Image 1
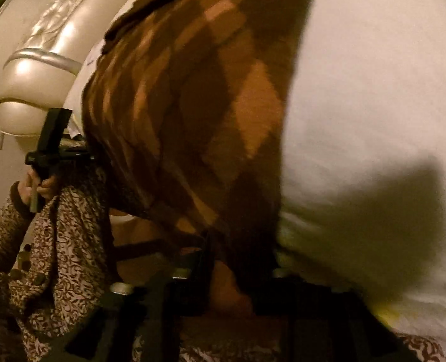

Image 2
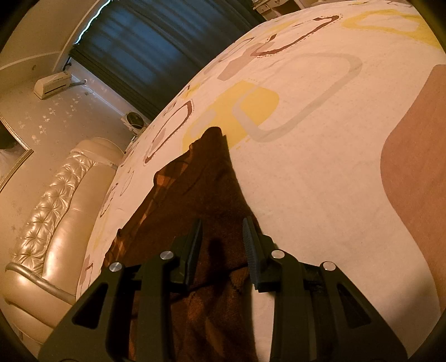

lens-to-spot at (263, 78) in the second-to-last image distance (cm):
6.2
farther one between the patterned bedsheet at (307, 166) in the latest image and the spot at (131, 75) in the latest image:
spot at (131, 75) in the latest image
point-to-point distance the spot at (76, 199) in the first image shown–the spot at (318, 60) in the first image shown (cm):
37.9
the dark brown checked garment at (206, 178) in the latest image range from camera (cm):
17.0
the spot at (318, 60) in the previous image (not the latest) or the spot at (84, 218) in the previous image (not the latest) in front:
spot at (318, 60) in the previous image (not the latest)
